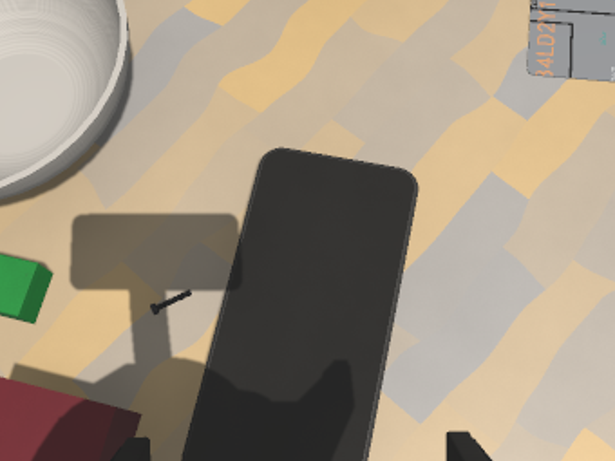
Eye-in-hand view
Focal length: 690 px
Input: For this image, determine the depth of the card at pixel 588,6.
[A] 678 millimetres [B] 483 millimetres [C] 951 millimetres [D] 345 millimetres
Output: D
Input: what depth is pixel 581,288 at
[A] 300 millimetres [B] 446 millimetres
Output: A
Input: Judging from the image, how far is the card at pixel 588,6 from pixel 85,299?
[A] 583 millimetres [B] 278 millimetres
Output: B
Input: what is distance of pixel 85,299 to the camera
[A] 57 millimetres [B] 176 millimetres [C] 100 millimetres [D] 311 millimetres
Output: D
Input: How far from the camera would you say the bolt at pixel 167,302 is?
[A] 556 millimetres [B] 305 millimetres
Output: B
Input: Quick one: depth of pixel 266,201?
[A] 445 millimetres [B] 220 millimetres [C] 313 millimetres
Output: C
